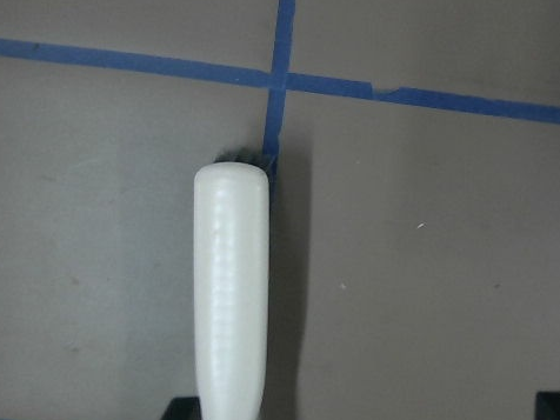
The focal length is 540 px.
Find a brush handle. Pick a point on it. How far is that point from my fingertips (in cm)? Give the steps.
Where the fingertips would meet: pixel (367, 411), depth ≈ 16.0 cm
Brush handle: pixel (231, 234), depth ≈ 27.7 cm
Ahead = object depth - fingertip depth = 27.7 - 16.0 = 11.7 cm
Right of the fingertips ≈ -6.1 cm
Down from the fingertips ≈ -4.6 cm
Straight-line distance = √(ahead² + right² + down²) = √(11.7² + (-6.1)² + (-4.6)²) = 14.0 cm
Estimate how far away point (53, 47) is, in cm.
30.9
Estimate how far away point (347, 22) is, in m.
0.314
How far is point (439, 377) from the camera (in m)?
0.356
